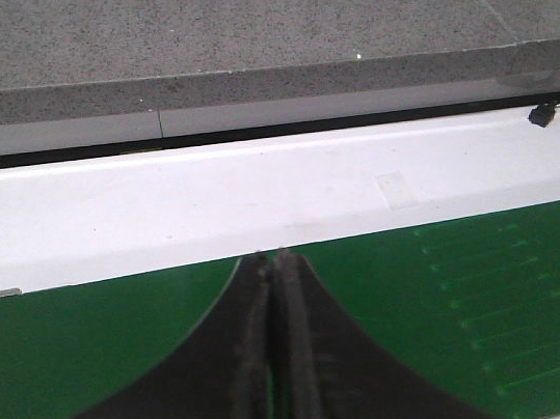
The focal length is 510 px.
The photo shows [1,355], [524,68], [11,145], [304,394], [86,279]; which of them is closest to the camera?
[304,394]

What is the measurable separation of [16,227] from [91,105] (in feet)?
0.43

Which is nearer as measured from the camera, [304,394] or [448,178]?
[304,394]

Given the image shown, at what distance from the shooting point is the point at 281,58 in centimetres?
48.5

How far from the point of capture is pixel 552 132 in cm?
57.1

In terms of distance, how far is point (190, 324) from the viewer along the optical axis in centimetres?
33.7

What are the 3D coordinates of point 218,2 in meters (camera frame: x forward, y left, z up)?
(0.553, 0.068, 0.231)

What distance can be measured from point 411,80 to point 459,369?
0.995 ft

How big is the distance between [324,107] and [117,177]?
228mm

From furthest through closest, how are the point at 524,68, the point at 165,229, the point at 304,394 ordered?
the point at 524,68 > the point at 165,229 > the point at 304,394

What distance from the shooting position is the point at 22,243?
0.45 m

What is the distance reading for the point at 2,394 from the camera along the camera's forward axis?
1.010ft

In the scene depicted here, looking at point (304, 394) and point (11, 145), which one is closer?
point (304, 394)

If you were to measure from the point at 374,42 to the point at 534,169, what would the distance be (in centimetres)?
21.2

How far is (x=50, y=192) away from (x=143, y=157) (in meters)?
0.10

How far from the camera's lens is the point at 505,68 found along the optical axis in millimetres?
534

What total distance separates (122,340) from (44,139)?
0.886 ft

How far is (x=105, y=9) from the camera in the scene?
536mm

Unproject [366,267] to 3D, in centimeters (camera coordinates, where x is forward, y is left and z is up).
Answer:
(36.9, -6.1, -4.1)

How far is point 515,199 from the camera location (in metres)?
0.51

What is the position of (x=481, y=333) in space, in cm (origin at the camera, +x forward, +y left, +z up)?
(34.0, -13.0, -7.9)

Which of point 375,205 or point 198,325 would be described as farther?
point 375,205

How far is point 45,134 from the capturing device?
1.643ft
